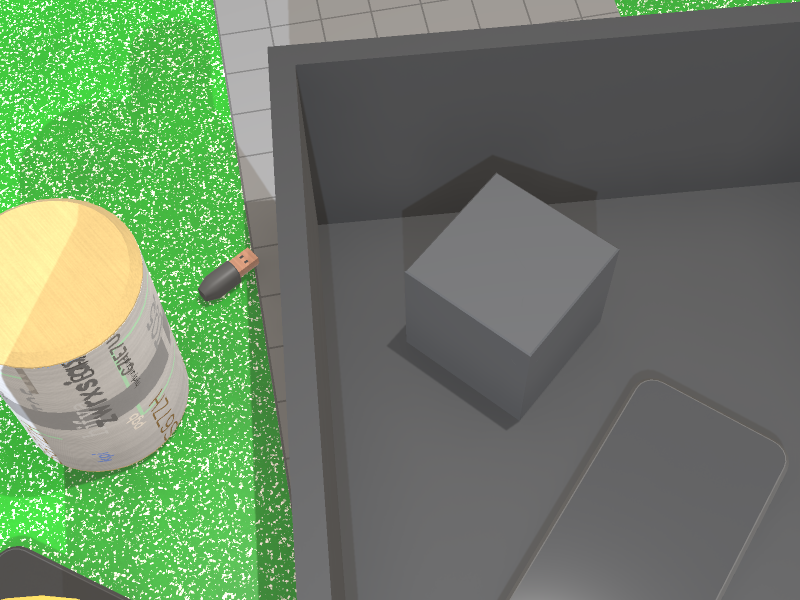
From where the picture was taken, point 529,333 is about 47.5 cm away.
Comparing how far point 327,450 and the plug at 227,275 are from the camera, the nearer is point 327,450.
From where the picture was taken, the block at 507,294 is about 48.4 cm away.
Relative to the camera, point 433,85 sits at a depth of 49.7 cm.
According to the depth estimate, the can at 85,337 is 43.1 cm from the camera.
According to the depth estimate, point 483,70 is 49.1 cm from the camera.
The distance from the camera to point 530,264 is 49.1 cm.
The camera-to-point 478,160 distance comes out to 54.5 cm.
